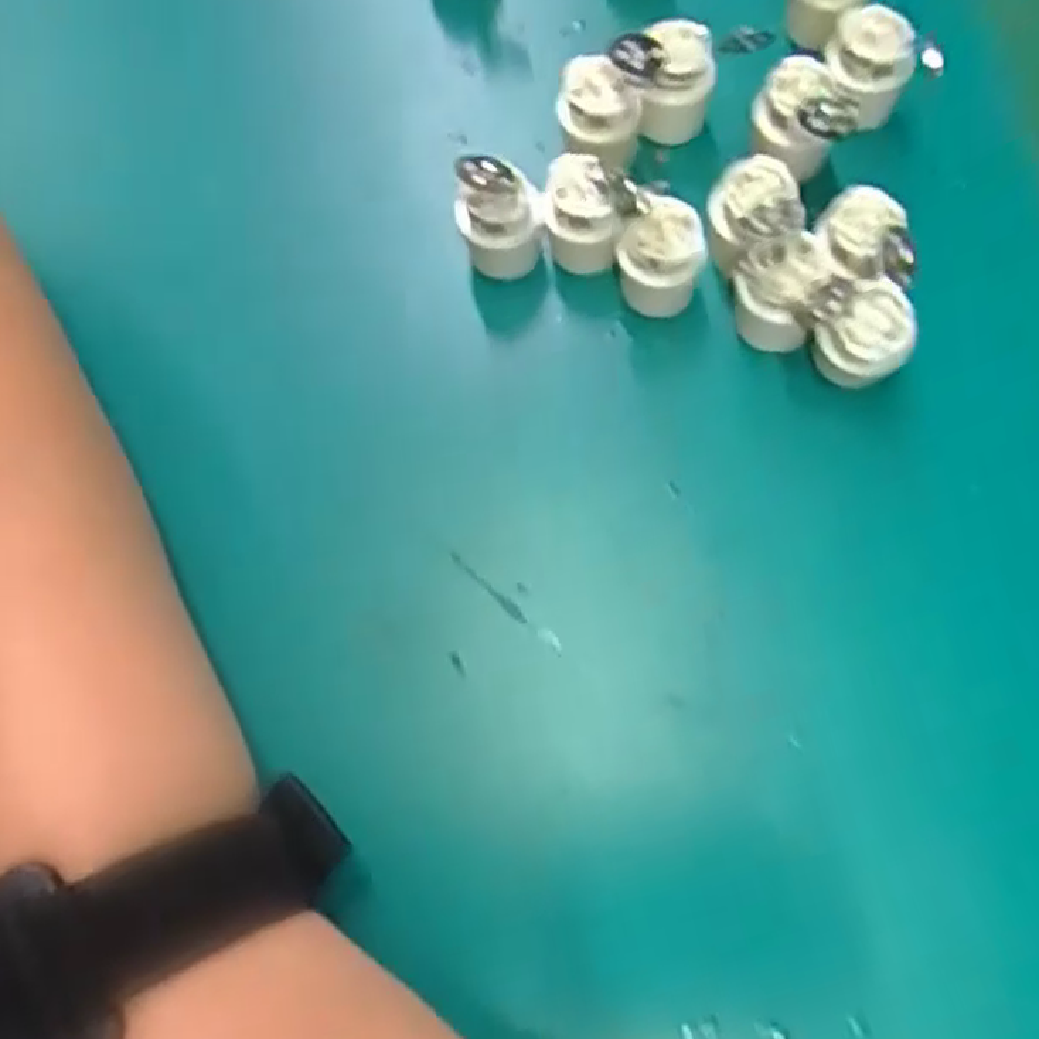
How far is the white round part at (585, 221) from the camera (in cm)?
27.3
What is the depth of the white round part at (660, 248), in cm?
26.8
